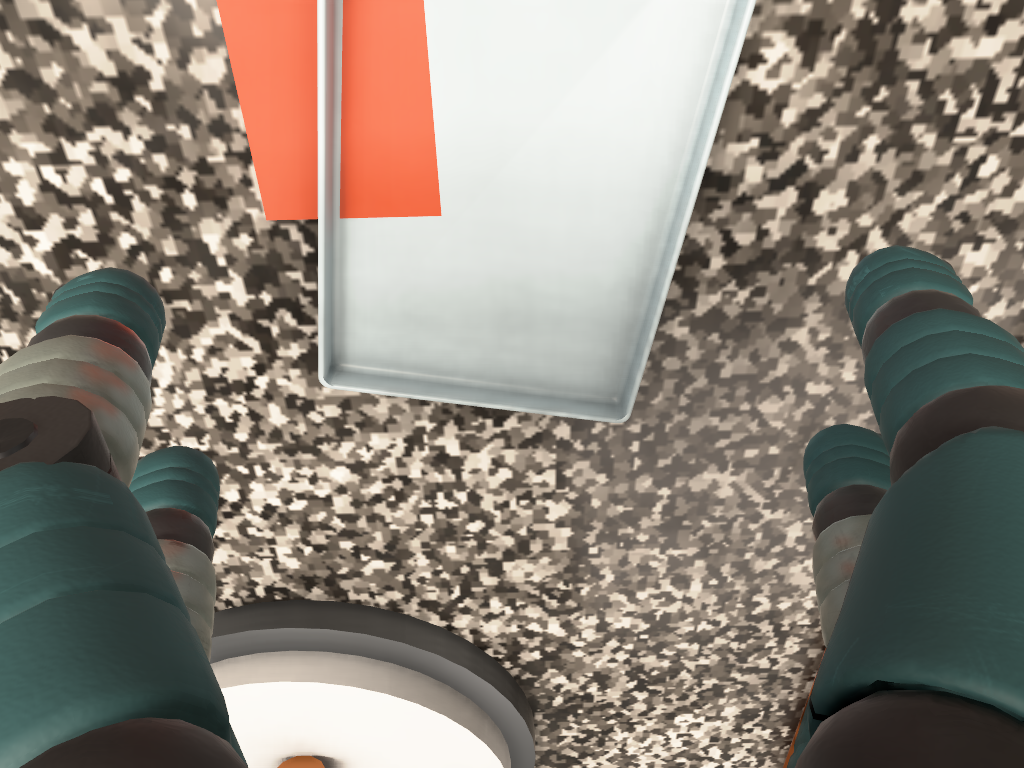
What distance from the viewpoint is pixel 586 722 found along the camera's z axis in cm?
34.1

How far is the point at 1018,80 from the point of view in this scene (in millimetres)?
180

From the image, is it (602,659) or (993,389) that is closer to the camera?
(993,389)

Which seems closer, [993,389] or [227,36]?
[993,389]

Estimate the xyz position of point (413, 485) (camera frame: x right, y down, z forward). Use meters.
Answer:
(-0.037, 0.038, 0.255)

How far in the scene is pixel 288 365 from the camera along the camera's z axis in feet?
0.74

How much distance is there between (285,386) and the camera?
231 millimetres

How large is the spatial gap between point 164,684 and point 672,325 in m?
0.19

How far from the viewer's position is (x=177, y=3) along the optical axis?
0.554 feet

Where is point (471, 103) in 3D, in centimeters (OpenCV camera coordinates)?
(-1.1, -7.3, 17.9)

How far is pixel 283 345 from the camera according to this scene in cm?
22.2

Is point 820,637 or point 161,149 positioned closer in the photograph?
point 161,149

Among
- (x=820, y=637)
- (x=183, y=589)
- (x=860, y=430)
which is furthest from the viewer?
(x=820, y=637)

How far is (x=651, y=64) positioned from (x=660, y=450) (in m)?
0.13

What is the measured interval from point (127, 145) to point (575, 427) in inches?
6.28

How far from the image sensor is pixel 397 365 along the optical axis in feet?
0.73

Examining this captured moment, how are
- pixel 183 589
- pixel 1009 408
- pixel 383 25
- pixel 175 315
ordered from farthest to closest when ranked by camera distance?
pixel 175 315 > pixel 383 25 > pixel 183 589 > pixel 1009 408

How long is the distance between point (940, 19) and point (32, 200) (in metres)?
0.25

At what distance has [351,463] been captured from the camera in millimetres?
249

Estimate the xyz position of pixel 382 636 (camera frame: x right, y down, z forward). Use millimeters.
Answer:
(-53, 104, 282)

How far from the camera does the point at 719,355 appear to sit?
0.23 metres

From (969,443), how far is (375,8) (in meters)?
0.16

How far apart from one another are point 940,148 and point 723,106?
6.8cm
